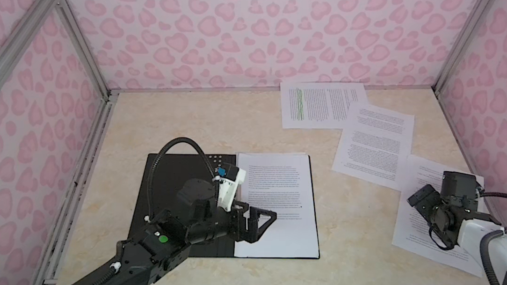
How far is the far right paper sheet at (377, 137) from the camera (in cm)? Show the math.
Physical size ≈ 22.1 cm
Edge pixels: (341, 134), (413, 140)
Size in pixels = √((413 - 341)² + (140 - 134)²) = 72 px
Focal length ≈ 350 px
Distance from the camera = focal length · physical size / size in pixels = 350 · 22.1 / 72 = 107.4 cm
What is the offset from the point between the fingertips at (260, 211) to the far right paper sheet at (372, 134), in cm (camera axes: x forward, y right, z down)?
33.2, 36.0, -15.8
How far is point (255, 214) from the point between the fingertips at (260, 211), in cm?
10.1
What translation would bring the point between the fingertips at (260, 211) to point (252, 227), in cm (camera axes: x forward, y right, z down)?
-10.3, -1.7, 0.4
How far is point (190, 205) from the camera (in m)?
0.591
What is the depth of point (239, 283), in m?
0.830
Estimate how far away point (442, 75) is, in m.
1.218
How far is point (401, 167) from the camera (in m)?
1.031
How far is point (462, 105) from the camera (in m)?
1.154
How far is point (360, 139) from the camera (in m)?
1.096
